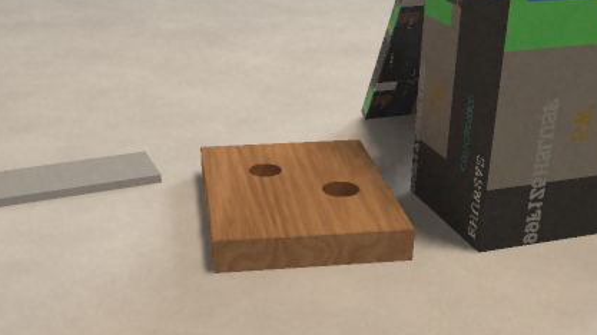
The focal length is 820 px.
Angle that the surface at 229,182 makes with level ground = 0 degrees
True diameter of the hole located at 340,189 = 1.5 centimetres
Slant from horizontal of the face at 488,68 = 90 degrees
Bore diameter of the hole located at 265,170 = 1.4 centimetres
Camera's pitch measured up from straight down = 67 degrees
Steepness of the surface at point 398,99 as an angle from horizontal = 62 degrees
